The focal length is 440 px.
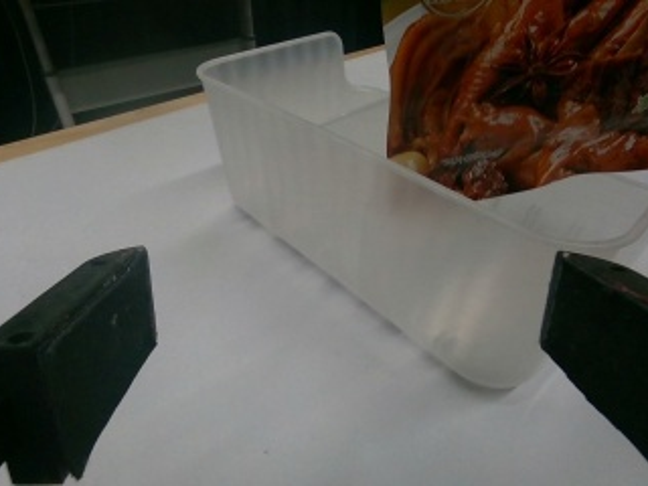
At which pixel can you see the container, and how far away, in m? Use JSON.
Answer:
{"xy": [381, 233], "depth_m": 0.193}

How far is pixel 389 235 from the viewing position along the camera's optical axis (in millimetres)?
190

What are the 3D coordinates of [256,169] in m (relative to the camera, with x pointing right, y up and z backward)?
(-0.039, 0.042, -0.251)

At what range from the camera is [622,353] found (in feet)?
0.253

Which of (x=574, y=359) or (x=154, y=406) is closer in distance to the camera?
(x=574, y=359)

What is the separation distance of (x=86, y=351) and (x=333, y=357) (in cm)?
15.2

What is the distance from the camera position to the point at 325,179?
8.11 inches

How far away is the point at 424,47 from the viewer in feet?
0.605

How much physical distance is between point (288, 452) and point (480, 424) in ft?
0.263

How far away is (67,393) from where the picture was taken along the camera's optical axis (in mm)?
63

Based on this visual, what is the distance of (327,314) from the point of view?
229 millimetres

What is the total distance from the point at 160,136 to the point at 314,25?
1475 mm

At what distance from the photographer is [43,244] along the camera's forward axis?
270 mm

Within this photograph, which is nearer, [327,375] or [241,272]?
[327,375]

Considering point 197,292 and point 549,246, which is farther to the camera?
point 197,292

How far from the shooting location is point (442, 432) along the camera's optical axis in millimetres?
181

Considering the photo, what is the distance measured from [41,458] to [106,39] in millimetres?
1691

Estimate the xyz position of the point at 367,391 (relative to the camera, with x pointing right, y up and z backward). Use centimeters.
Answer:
(1.9, -6.6, -19.5)
